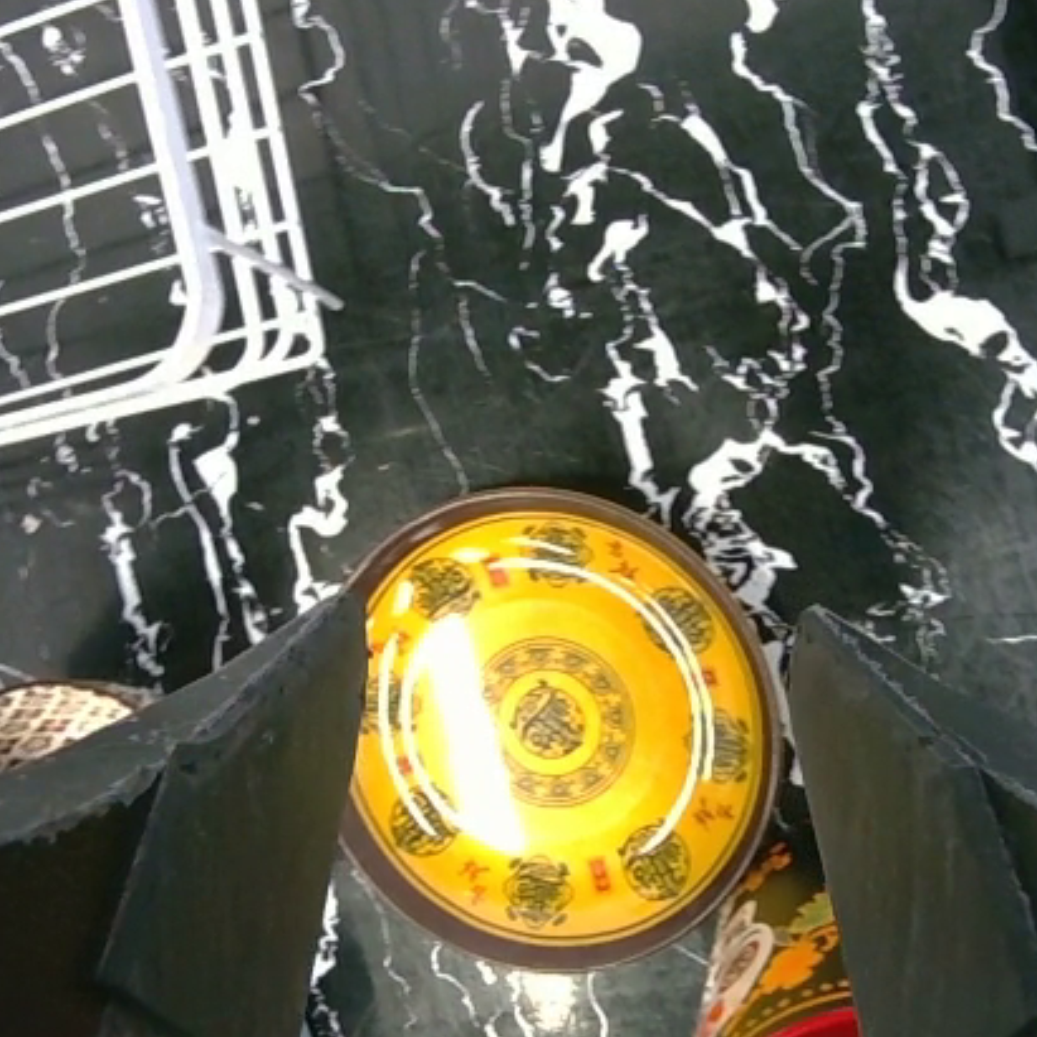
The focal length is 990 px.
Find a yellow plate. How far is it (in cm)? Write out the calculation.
Position in the image: (566, 745)
Opposite edges: (554, 968), (573, 496)
Span in pixels = sqrt((573 - 554)^2 + (968 - 496)^2) = 472 px
Actual span: about 14.9 cm
Depth = focal length * actual span / span in pixels = 990 * 14.9 / 472 = 31.3 cm
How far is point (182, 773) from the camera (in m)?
0.084
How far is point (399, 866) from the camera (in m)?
0.323
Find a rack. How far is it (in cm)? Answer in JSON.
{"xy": [92, 283], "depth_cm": 34.7}
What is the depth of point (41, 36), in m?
0.348
